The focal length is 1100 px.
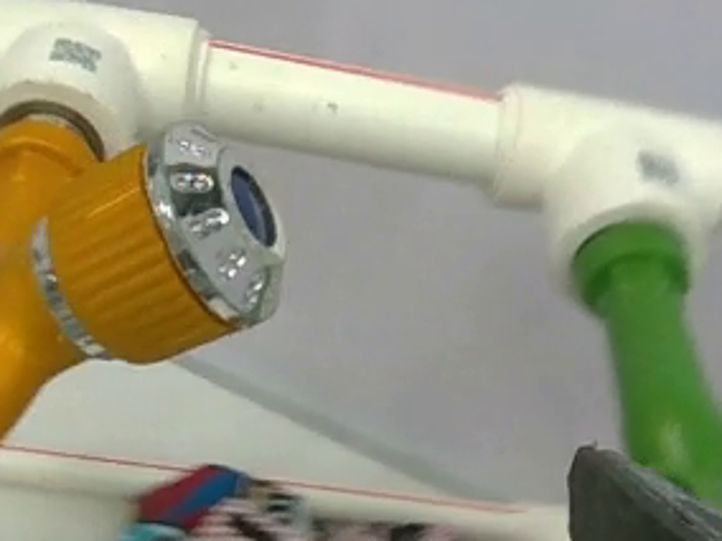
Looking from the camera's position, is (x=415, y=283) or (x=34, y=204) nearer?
(x=34, y=204)

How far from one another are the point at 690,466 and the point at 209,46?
16.8cm

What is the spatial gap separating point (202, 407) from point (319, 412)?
3.40 inches

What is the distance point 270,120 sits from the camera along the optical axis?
1.034ft

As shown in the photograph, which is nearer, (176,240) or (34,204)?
(176,240)

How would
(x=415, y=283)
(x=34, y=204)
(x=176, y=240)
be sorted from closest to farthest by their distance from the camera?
1. (x=176, y=240)
2. (x=34, y=204)
3. (x=415, y=283)

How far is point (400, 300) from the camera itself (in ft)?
2.391

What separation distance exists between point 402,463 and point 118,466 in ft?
0.711

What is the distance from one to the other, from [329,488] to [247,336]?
0.153m

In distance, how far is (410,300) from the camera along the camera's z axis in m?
0.725

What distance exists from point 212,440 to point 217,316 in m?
0.565

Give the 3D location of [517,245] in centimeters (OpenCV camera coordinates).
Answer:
(9.3, -1.4, 68.0)

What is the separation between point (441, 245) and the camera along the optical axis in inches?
27.51

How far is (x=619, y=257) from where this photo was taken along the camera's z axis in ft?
0.920

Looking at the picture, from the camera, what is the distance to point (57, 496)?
0.664 meters

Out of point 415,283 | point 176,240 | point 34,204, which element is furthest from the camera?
point 415,283

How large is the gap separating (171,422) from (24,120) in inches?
20.10

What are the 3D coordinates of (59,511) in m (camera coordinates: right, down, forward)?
(-0.186, 0.149, 0.655)

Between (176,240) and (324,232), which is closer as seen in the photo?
(176,240)

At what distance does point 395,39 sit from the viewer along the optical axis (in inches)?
25.53

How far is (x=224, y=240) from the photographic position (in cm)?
18.5

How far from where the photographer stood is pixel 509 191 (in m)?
0.315

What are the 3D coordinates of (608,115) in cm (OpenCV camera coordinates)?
(6.6, -4.1, 30.8)
